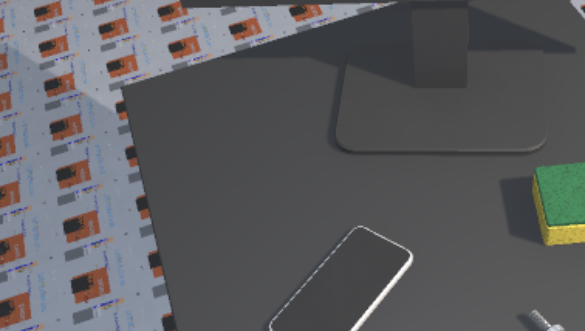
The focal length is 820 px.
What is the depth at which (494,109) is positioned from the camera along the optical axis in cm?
85.3

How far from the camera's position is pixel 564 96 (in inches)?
33.98

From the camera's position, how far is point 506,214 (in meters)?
0.772

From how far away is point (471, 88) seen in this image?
2.882ft

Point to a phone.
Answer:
(341, 296)

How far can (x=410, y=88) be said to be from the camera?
35.15 inches
